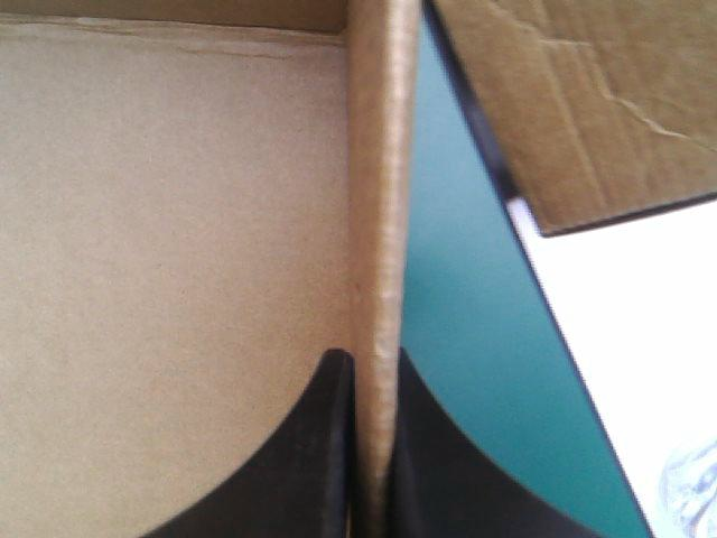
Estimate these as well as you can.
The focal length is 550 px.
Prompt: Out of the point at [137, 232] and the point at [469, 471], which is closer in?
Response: point at [469, 471]

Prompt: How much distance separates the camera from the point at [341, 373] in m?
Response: 0.104

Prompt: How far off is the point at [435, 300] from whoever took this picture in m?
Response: 0.201

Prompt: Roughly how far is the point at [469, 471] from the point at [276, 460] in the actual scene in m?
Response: 0.026

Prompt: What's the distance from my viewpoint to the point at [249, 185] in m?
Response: 0.173

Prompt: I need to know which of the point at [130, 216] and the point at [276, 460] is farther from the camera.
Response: point at [130, 216]

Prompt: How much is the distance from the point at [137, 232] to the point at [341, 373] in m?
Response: 0.099

